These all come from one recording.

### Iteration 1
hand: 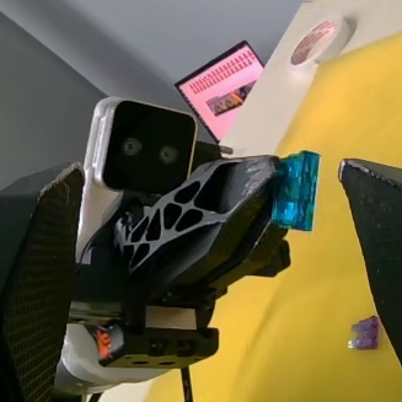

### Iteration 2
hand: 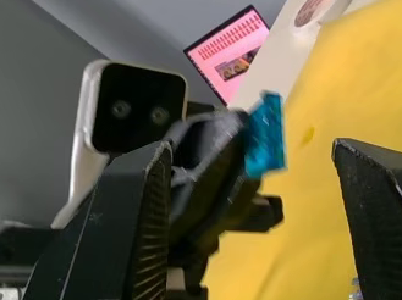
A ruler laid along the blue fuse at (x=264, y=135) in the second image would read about 2.1 centimetres.
